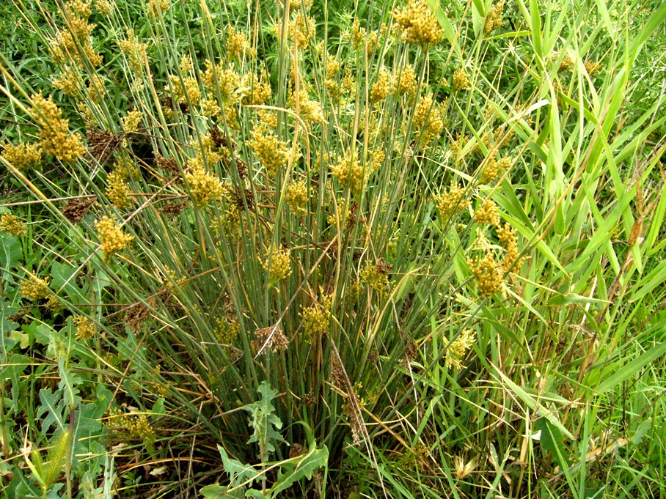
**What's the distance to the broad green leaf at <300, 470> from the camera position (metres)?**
1.158 metres

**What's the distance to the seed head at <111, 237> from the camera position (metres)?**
0.976 metres

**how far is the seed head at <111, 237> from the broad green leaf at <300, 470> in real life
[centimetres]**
39.7 centimetres

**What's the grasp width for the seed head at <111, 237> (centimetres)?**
4.0 centimetres

